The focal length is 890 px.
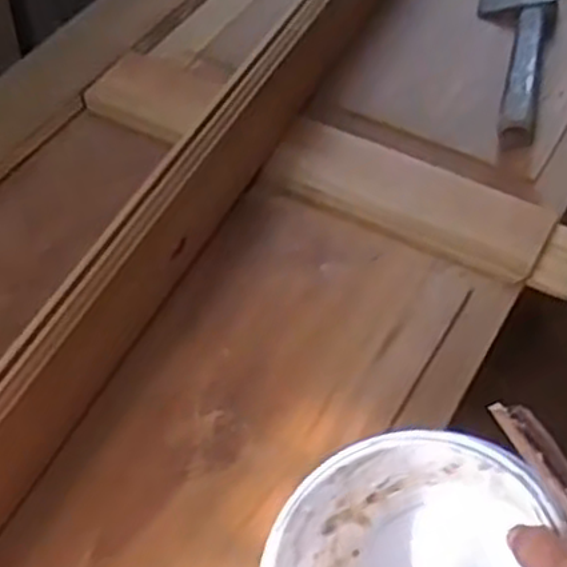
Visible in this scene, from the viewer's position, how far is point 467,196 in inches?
40.30

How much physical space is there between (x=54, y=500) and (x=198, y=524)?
127 millimetres

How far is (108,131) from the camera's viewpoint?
1.07 m

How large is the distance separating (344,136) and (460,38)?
233 mm

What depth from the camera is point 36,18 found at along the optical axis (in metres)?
1.33

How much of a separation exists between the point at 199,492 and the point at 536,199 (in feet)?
1.68

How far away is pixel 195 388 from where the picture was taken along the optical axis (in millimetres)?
845

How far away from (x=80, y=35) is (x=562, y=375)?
101.9 cm

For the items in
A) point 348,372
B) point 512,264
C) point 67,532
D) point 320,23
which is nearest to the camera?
point 67,532

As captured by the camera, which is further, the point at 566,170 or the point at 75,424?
the point at 566,170

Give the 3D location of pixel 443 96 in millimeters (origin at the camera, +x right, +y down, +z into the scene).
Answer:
(198, -229, 1105)

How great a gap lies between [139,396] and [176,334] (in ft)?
0.26

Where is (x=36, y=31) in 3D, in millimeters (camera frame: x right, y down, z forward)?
(-346, -353, 1328)

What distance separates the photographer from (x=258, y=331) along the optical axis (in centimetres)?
89.2

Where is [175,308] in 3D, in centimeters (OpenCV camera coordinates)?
(-10.7, 2.6, 90.0)

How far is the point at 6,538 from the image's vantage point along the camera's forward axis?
0.75 metres

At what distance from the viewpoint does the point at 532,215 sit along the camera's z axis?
98.9cm

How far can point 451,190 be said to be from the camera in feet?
3.38

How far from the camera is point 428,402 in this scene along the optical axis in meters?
0.83

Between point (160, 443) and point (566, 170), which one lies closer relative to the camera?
point (160, 443)

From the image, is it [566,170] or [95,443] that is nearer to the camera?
[95,443]

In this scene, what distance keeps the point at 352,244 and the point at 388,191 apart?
110 millimetres

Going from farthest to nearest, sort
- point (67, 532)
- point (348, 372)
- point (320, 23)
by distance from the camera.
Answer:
point (320, 23), point (348, 372), point (67, 532)
